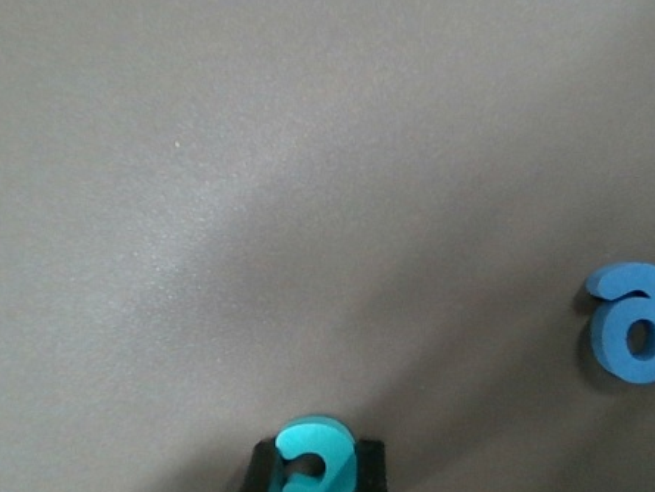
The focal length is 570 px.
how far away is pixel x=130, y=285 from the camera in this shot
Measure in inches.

approx. 6.2 in

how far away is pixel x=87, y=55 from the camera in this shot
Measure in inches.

approx. 6.3 in

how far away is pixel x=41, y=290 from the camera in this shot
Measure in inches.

approx. 6.2 in

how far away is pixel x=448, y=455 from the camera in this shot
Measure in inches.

approx. 6.2 in

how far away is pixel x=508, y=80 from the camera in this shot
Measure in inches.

approx. 6.3 in

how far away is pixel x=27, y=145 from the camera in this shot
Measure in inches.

approx. 6.3 in

